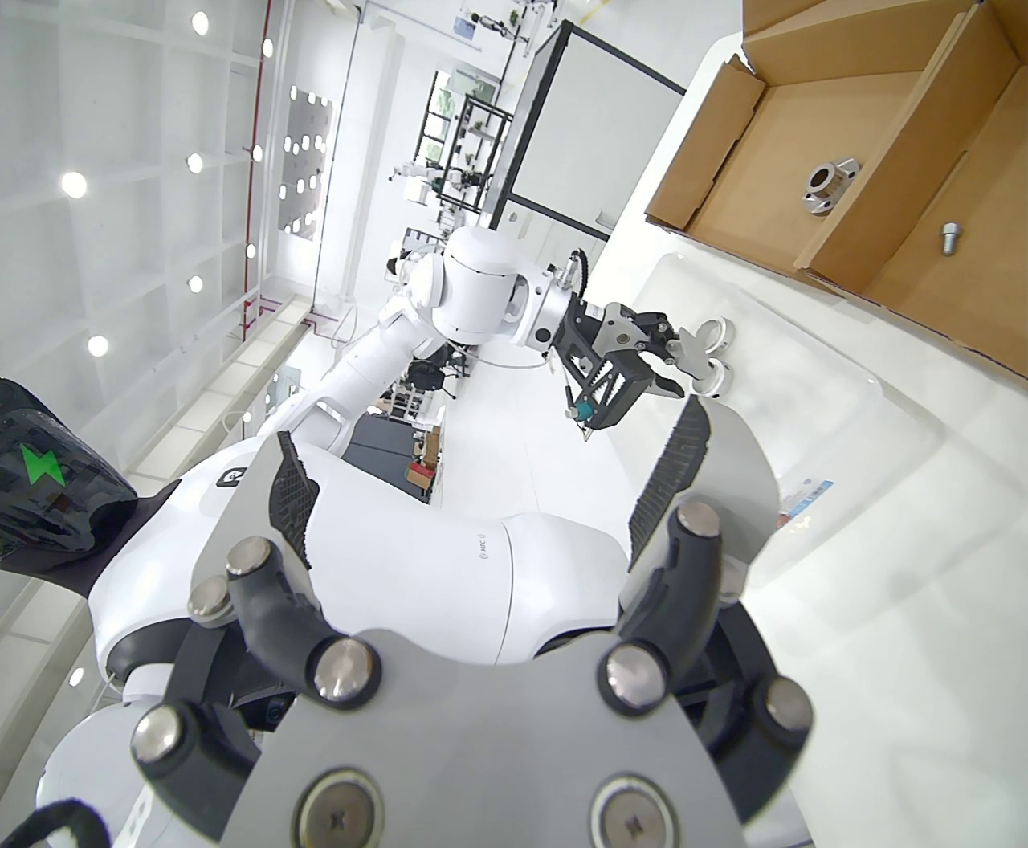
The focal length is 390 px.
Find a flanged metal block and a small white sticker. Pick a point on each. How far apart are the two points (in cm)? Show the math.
Flanged metal block: at (826, 184), depth ≈ 33.7 cm
Small white sticker: at (809, 494), depth ≈ 31.0 cm
Difference across the image ≈ 29.1 cm
Depth difference = 33.7 - 31.0 = 2.7 cm
Total distance = √(difference across the image² + depth difference²) = √(29.1² + 2.7²) = 29.2 cm
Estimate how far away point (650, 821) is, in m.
0.043
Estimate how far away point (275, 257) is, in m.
6.765
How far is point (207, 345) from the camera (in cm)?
601.7
